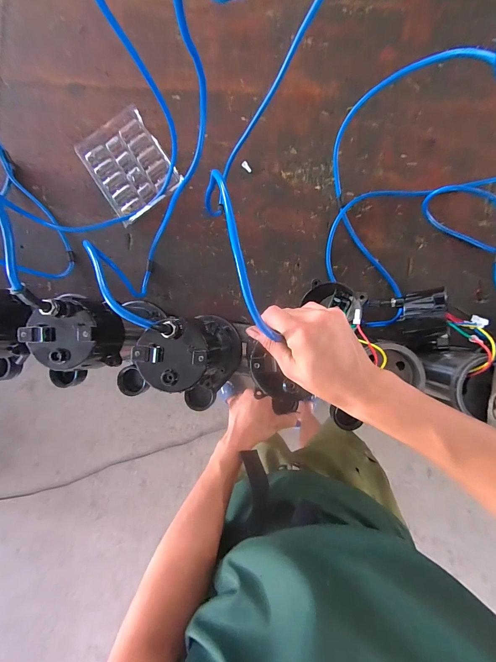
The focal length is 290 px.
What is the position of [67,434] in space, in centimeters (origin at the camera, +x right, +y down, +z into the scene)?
(-88.6, 51.0, 143.0)

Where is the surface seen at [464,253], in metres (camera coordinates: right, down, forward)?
(0.397, -0.141, 0.533)

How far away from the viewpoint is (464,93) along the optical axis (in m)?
0.524

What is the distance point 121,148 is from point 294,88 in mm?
345

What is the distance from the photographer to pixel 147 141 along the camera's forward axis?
555 millimetres

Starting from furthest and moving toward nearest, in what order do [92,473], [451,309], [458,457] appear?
[92,473] → [451,309] → [458,457]

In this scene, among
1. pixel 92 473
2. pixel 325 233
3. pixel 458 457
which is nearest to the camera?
pixel 458 457

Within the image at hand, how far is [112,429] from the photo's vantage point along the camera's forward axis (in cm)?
142.1

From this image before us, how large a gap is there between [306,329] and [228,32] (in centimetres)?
65.3

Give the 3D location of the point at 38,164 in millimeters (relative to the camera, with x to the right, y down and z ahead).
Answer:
(-422, -336, 586)

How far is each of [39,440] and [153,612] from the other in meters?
1.487

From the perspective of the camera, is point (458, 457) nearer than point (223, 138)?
Yes

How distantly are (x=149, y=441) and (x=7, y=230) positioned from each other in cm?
134.8

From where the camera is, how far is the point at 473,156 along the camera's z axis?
0.526 metres

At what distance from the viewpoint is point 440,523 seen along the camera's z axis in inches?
56.86

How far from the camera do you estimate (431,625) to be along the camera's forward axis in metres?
0.219

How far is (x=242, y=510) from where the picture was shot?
45.5cm

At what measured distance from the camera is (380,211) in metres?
0.542

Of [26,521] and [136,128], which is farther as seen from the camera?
[26,521]

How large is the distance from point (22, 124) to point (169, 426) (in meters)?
1.223

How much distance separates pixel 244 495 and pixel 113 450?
1193mm

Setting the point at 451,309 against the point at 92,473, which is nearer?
the point at 451,309

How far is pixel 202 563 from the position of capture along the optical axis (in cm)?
34.9
